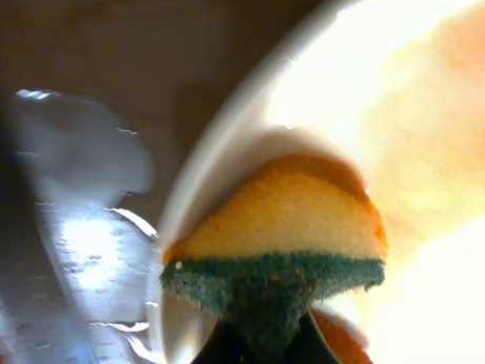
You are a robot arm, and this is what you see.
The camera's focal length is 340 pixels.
1. Measure the width of the sponge @ x=288, y=248 from the image.
1.1 inches
2. How far away from the viewer does the sponge @ x=288, y=248 sit?
2.8 inches
3. What would the sponge @ x=288, y=248 measure tip to tip?
1.7 inches
